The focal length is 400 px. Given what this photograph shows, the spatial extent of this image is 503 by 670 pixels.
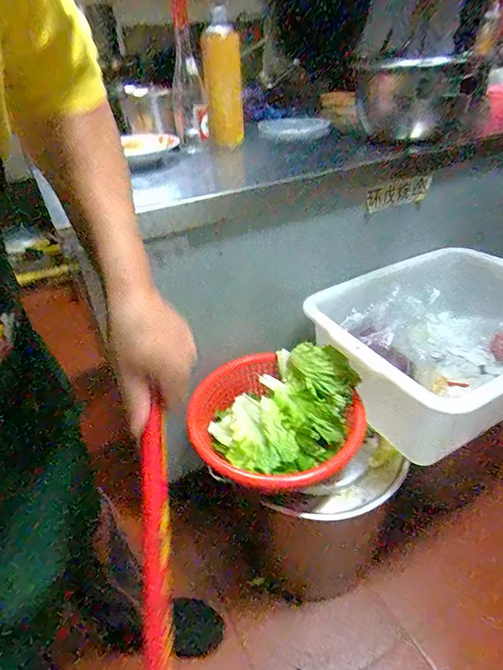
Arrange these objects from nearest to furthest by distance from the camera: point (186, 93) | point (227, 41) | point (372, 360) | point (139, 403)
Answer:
point (139, 403)
point (372, 360)
point (227, 41)
point (186, 93)

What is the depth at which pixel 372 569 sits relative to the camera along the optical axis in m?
0.80

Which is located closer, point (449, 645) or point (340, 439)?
point (340, 439)

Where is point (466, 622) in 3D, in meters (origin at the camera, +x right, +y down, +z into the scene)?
(0.391, 0.524, 0.729)

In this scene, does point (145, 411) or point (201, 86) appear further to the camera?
point (201, 86)

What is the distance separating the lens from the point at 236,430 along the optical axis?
71.1 cm

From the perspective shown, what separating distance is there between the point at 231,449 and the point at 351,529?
0.34 m

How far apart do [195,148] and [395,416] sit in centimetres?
69.2

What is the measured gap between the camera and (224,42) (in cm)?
72.2

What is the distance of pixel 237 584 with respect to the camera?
32.52 inches

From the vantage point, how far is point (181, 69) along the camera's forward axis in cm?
77.6

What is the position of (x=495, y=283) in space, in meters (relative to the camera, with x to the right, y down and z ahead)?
(0.493, -0.104, 0.810)

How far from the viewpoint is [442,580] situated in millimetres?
766

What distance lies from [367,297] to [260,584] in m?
0.62

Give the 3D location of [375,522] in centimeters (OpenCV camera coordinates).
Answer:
(25.7, 38.8, 82.8)

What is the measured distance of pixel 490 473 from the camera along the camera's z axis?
75.4cm

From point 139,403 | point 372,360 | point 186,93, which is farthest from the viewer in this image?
point 186,93

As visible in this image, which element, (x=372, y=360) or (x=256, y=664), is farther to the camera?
(x=256, y=664)

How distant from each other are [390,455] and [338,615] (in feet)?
1.16

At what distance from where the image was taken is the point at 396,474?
2.221 feet

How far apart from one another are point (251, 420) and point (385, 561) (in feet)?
1.36

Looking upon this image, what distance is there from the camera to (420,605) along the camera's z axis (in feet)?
2.50

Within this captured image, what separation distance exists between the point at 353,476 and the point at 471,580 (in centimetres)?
32.2
